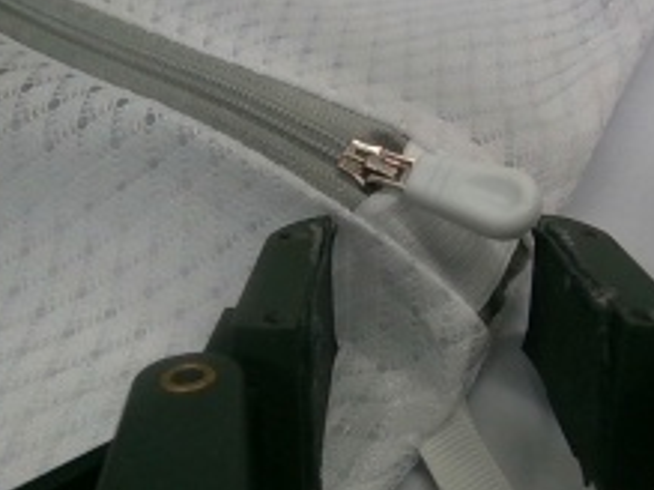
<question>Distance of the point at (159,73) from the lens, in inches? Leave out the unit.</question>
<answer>5.0</answer>
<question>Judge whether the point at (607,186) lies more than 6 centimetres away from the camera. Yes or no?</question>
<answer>yes</answer>
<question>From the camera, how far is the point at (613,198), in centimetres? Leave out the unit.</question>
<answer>11.5</answer>
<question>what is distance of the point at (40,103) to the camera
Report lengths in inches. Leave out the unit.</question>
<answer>4.8</answer>
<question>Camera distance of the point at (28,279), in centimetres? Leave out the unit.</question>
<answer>11.4</answer>
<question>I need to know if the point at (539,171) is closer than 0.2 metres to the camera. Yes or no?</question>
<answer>yes</answer>
